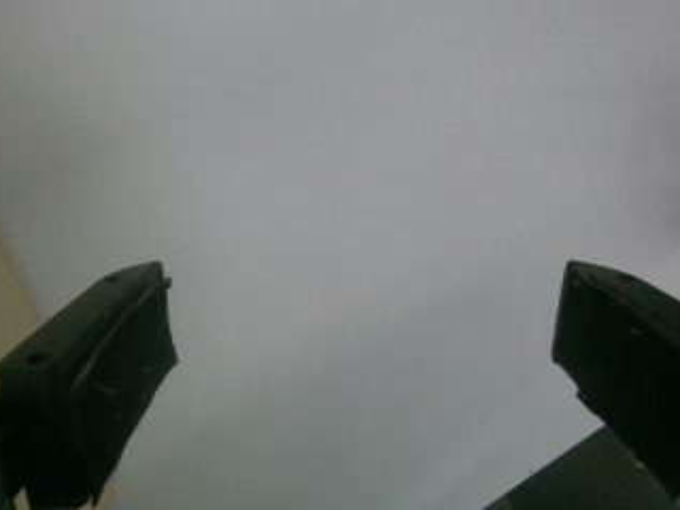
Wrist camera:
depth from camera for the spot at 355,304 ~307 millimeters.
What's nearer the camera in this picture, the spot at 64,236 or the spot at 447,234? The spot at 64,236.
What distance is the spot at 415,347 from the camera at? ~313 millimeters.
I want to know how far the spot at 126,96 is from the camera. ~287 millimeters.
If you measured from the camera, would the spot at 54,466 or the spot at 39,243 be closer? The spot at 54,466.
